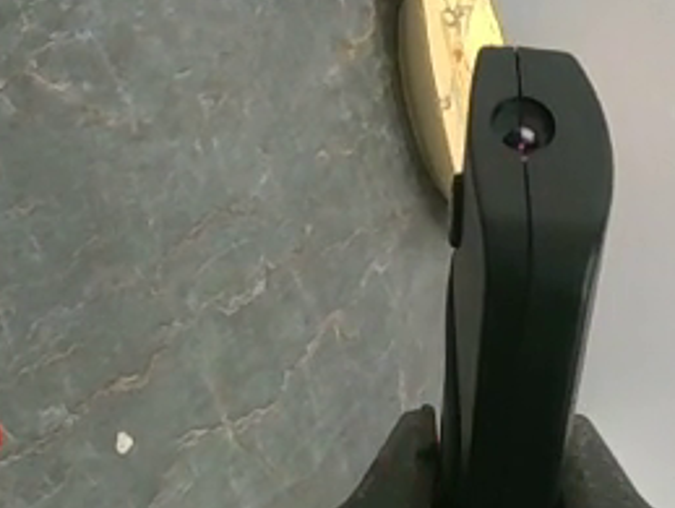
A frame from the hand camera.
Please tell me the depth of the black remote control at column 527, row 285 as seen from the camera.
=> The black remote control at column 527, row 285 sits 0.092 m from the camera.
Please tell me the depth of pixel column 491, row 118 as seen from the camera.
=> Pixel column 491, row 118 sits 0.098 m from the camera.
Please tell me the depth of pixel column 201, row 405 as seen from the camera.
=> Pixel column 201, row 405 sits 0.341 m from the camera.
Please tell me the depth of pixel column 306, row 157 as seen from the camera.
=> Pixel column 306, row 157 sits 0.447 m from the camera.
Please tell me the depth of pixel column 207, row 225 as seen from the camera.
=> Pixel column 207, row 225 sits 0.364 m from the camera.
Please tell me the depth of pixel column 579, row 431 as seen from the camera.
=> Pixel column 579, row 431 sits 0.133 m from the camera.
